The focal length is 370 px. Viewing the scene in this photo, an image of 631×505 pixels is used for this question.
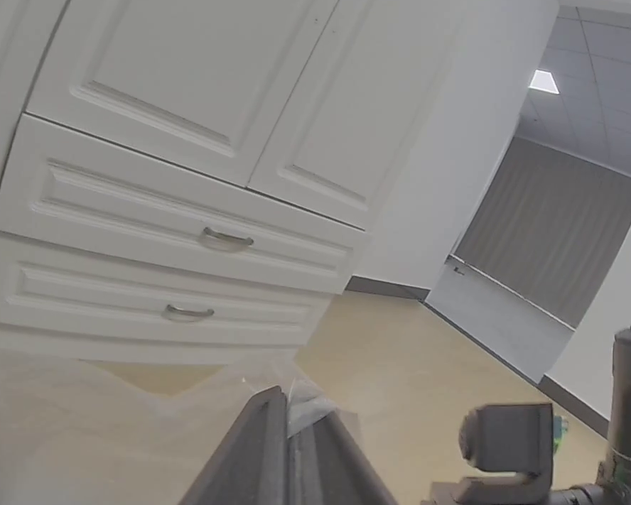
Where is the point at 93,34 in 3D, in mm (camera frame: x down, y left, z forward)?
(-294, 303, 395)

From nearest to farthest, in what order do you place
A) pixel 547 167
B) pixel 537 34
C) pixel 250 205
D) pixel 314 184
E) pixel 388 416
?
pixel 250 205 → pixel 314 184 → pixel 388 416 → pixel 537 34 → pixel 547 167

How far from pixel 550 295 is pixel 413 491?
6344 mm

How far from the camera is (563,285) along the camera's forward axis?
573.6 centimetres

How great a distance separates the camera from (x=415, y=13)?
697 mm

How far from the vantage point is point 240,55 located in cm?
53.8

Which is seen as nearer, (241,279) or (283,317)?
(241,279)

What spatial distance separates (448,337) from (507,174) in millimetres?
5551

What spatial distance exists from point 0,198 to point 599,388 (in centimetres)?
247.1

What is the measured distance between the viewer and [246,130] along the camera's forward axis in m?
0.615

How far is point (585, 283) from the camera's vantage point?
5.529 meters

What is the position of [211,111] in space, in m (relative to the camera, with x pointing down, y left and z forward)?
(-0.230, 0.170, 0.560)

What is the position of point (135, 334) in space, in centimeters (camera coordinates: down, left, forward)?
(17.0, 35.6, 68.4)

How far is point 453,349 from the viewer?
189.4 centimetres

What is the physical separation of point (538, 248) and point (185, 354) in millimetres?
6746

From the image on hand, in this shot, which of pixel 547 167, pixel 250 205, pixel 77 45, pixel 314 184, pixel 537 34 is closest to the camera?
pixel 77 45

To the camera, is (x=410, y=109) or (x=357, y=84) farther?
(x=410, y=109)

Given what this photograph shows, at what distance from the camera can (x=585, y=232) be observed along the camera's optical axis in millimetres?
5597

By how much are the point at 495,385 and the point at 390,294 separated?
83.6 cm

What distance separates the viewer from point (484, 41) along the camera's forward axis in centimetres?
168.7

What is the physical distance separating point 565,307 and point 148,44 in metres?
7.018

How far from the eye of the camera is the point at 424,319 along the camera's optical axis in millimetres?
2192

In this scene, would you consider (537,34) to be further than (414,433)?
Yes
